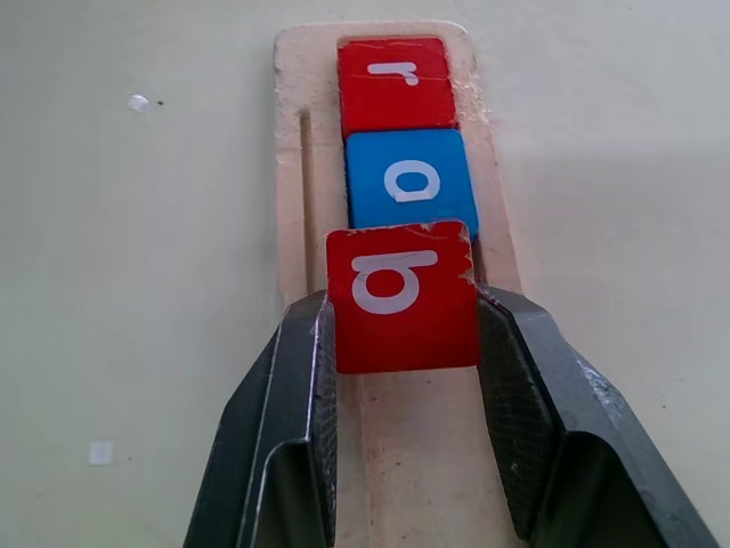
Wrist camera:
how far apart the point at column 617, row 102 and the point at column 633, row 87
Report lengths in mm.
8 millimetres.
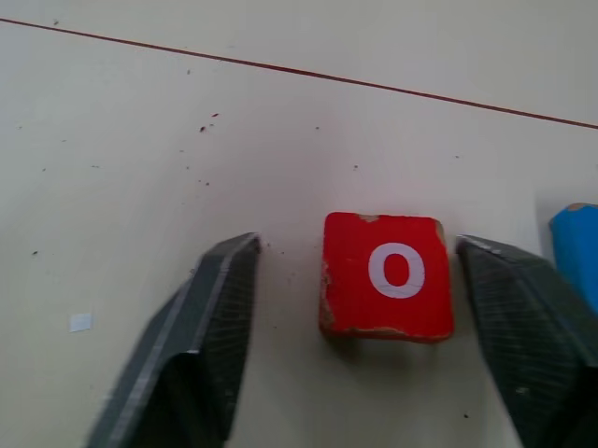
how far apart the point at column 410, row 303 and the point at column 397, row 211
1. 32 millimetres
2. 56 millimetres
1
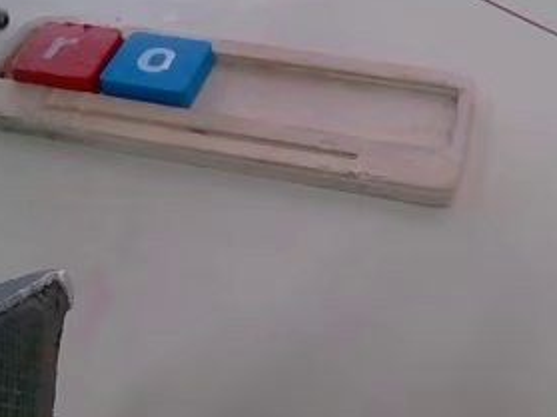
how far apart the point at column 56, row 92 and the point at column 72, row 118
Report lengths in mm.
14 millimetres.
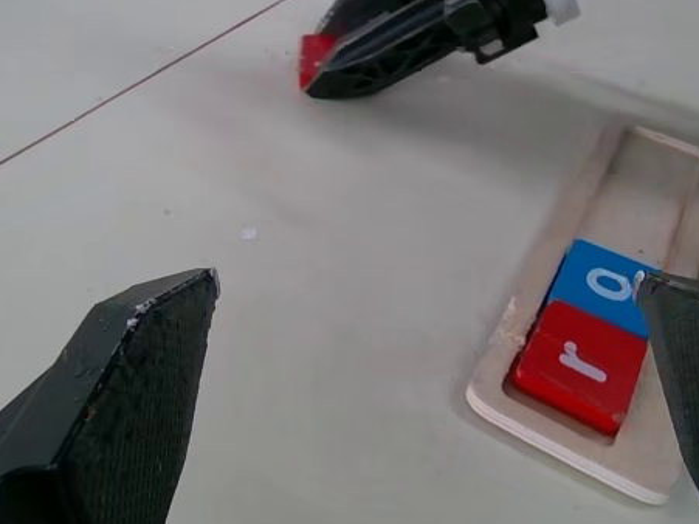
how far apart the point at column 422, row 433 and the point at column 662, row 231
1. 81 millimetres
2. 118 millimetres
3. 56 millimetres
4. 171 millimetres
2
